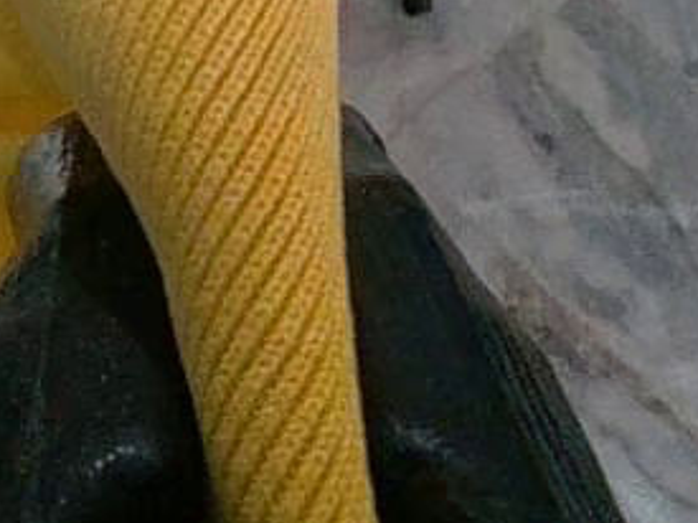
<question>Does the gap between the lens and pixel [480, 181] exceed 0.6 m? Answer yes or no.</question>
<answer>Yes</answer>
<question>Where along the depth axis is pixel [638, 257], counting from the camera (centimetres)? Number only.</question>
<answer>110.5</answer>
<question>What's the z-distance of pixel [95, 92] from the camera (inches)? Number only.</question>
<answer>2.5</answer>
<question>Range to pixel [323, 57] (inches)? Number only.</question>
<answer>2.5</answer>
